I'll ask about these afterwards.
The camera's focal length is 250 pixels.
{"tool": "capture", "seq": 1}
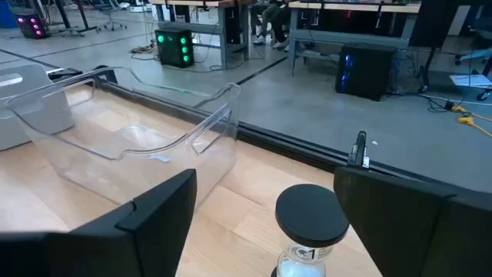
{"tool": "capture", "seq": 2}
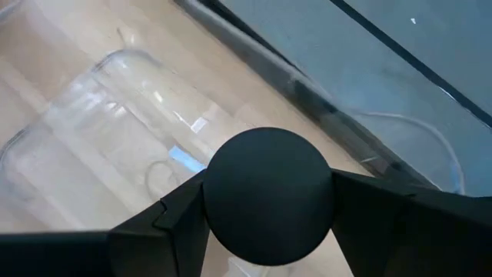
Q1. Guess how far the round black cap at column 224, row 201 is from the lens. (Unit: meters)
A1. 0.08

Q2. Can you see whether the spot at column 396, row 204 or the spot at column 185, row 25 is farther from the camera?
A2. spot at column 185, row 25

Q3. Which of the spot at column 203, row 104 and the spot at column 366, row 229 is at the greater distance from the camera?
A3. spot at column 203, row 104

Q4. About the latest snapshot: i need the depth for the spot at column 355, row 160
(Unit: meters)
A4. 0.23

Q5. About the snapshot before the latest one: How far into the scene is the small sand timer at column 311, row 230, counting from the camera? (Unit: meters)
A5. 0.14

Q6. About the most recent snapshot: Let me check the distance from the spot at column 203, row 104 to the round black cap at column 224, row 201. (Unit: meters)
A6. 0.15

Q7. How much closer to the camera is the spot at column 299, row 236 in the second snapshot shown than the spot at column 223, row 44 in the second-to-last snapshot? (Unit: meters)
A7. 3.19

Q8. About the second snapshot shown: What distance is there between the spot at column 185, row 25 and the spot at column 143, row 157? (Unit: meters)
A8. 0.13

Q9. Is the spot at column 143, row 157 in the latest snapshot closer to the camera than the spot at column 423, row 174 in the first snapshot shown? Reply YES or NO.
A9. YES

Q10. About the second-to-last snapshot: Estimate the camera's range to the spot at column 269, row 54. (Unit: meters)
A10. 4.06

